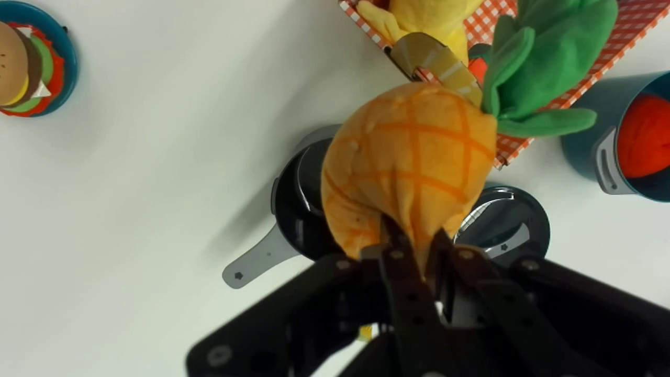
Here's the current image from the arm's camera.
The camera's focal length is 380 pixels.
What is the Euclidean distance between the pineapple plush toy at column 408, row 152 and the point at column 263, row 307? In centimeters, please. -> The distance is about 7.9 centimeters.
What is the Euclidean distance between the point at column 554, row 54 and the point at column 89, row 18? In centimeters, please. -> The distance is about 37.6 centimeters.
What is the Euclidean distance between the point at column 142, row 53 and the point at column 635, row 290? In centimeters, please. -> The distance is about 59.1 centimeters.
What is the Euclidean distance between the point at column 129, row 25 and the point at column 384, row 111? In centimeters, please. -> The distance is about 30.3 centimeters.
camera to the pineapple plush toy at column 408, row 152 distance pls
In centimeters, please. -> 14.6 centimeters or so.
How far from the camera would you say the point at column 89, row 18 is? In centimeters, please. -> Looks like 34.3 centimeters.
